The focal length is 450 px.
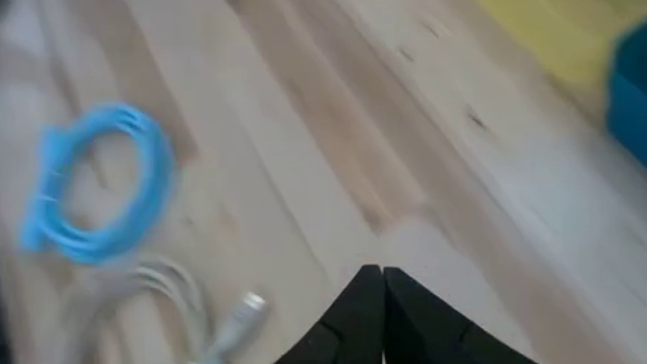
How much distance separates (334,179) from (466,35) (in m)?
0.145

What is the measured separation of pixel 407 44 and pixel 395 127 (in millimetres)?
69

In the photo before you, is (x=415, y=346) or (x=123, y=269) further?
(x=123, y=269)

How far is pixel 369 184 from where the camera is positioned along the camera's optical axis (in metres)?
0.324

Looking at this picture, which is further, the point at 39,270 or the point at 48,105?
the point at 48,105

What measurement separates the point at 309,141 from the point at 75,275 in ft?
0.776

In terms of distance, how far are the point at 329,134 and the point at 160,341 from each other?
0.205 metres

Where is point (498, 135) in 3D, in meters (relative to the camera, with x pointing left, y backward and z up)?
(-0.119, -0.302, 0.031)

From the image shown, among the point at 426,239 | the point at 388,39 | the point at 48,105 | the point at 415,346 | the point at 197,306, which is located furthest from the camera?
the point at 48,105

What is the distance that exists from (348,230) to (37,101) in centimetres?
37.3

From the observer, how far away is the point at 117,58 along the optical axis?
0.459 m

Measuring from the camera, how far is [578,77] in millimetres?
295

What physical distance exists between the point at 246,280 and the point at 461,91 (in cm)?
20.9

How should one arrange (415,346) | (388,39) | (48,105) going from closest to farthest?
(415,346), (388,39), (48,105)

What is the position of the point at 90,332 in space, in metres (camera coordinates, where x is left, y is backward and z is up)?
(0.190, -0.366, -0.124)

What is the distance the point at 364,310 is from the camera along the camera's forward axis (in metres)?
0.078

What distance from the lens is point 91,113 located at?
0.447 m

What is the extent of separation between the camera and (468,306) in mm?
275

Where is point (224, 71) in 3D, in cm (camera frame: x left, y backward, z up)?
(8.7, -40.6, 9.7)

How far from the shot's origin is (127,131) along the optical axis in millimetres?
408

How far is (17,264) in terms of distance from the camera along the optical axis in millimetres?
420

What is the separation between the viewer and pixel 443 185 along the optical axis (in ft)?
1.001

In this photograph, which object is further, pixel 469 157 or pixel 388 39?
pixel 388 39
